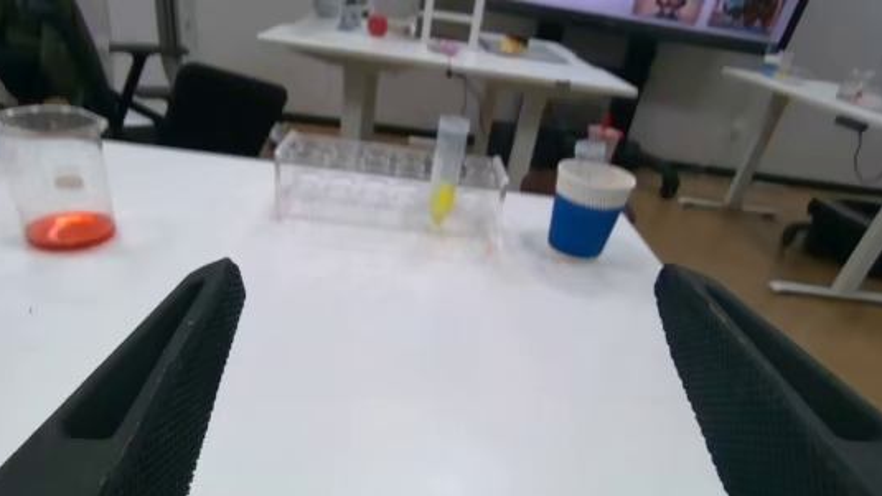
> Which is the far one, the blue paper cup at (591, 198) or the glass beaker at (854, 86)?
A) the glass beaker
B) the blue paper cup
A
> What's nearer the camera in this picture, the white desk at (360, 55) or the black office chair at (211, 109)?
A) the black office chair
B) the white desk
A
